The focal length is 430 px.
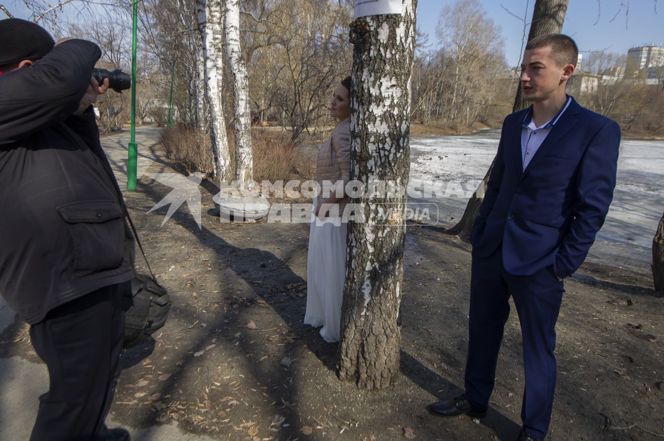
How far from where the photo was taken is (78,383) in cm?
164

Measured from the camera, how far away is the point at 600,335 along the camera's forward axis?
11.2 feet

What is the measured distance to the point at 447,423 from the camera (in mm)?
2373

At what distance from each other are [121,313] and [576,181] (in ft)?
6.88

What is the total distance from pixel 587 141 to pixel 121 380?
287 cm

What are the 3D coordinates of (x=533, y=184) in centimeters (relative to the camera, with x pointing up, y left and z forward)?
(17, -94, 205)

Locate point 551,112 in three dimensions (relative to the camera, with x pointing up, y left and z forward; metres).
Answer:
(0.52, -1.04, 2.08)

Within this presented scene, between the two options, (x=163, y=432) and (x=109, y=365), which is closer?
(x=109, y=365)

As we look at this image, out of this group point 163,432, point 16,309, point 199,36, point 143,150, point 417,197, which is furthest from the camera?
point 143,150

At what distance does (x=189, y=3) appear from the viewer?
14582mm

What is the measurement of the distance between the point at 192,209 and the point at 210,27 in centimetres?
347

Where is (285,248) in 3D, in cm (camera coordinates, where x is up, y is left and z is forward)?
(-35, 59, 530)

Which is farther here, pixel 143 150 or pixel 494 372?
pixel 143 150

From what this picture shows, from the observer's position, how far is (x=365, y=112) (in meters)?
2.23

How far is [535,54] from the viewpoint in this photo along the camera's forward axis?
200cm

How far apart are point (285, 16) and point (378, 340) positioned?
11.9 meters

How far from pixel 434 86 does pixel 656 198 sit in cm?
713

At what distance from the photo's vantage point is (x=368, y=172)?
91.1 inches

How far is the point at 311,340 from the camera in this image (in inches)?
122

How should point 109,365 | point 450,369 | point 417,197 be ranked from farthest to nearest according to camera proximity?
point 417,197 > point 450,369 > point 109,365

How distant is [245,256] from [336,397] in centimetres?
273

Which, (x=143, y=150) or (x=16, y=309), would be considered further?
(x=143, y=150)

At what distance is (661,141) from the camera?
33632mm
